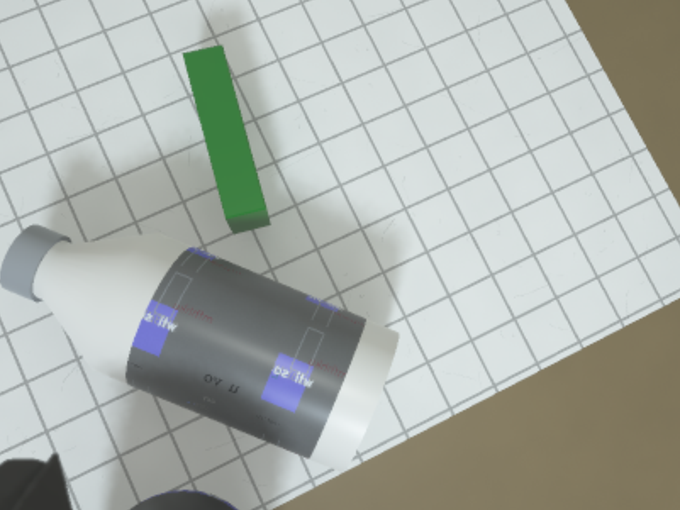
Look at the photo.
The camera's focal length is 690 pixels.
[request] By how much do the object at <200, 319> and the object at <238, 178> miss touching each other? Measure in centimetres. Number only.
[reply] 1.6
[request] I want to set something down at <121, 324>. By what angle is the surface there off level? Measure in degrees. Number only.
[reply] 18
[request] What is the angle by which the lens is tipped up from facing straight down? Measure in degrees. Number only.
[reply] 11
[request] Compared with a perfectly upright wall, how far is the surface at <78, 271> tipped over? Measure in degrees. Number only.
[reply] 59
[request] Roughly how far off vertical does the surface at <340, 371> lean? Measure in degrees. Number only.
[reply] 80
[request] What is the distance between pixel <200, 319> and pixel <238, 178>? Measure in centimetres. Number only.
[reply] 7.2
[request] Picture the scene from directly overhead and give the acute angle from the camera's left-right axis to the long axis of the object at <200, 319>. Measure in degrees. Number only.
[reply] 23
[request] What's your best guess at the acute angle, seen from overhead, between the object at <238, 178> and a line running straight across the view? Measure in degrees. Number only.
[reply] 74
